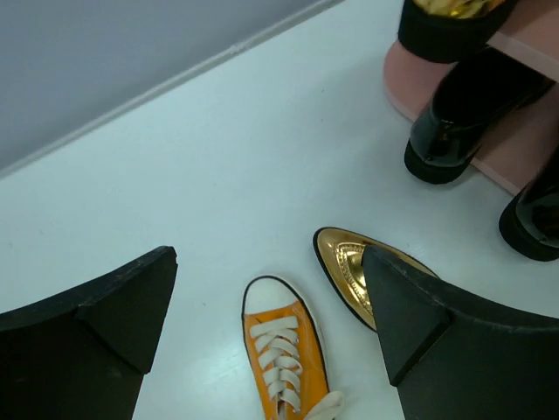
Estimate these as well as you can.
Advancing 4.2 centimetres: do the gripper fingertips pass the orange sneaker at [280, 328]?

No

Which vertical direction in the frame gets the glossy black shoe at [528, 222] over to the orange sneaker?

Down

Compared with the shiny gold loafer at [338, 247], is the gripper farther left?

Yes

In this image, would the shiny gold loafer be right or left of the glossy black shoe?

Left

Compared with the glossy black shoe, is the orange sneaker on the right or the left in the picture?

Left

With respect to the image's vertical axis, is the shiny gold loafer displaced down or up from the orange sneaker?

Up

